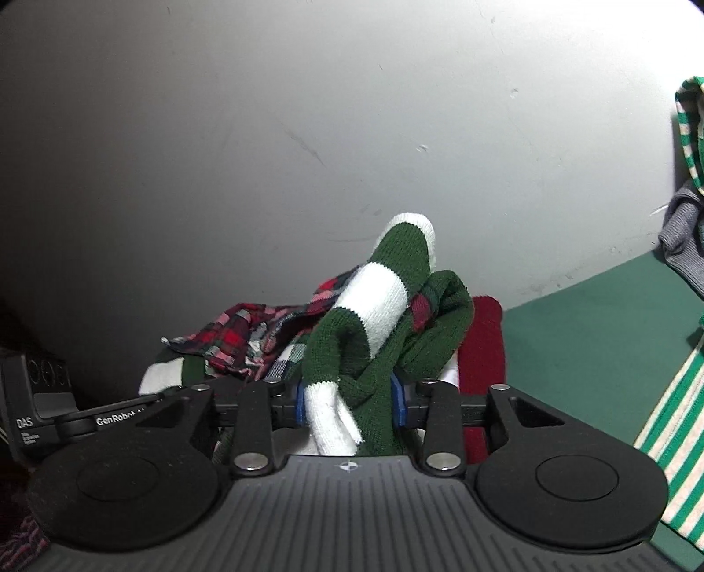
The distance from the green worktop @ x=572, y=343 to the spot at pixel x=596, y=306 is 4 cm.
From the lens, the green worktop @ x=572, y=343 is about 21 cm away.
The distance separating the spot at pixel x=448, y=168 and the spot at pixel x=276, y=395 is roughly 23 cm.
Looking at the spot at pixel x=596, y=306 and the spot at pixel x=486, y=246, the one further back is the spot at pixel x=486, y=246.
From the lens, the spot at pixel x=293, y=238 is about 34 cm away.
The additional distance from the camera to the spot at pixel x=448, y=168, beyond the spot at pixel x=440, y=23, is 8 cm.
Of the pair the spot at pixel x=347, y=73 and the spot at pixel x=276, y=395, the one farther out is the spot at pixel x=347, y=73.
In the real scene, the spot at pixel x=440, y=23 and the spot at pixel x=293, y=238 are separated by 25 cm, point to point.
